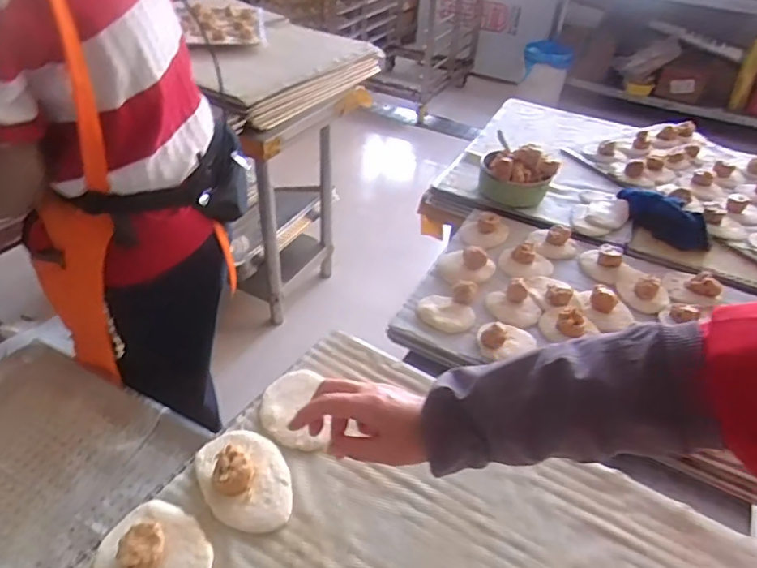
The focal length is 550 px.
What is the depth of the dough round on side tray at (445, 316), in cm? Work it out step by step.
Edge pixels: (418, 302), (472, 326)
True span ≈ 9.4 cm
Apparent span = √((472 − 418)² + (326 − 302)²) = 59 px
Depth = focal length × true span ÷ apparent span = 550 × 9.4 ÷ 59 = 87.6 cm
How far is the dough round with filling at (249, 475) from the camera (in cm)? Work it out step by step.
Edge pixels: (244, 430), (244, 532)
True span ≈ 10.0 cm
Apparent span = 532 − 430 = 102 px
Depth = focal length × true span ÷ apparent span = 550 × 10.0 ÷ 102 = 53.9 cm
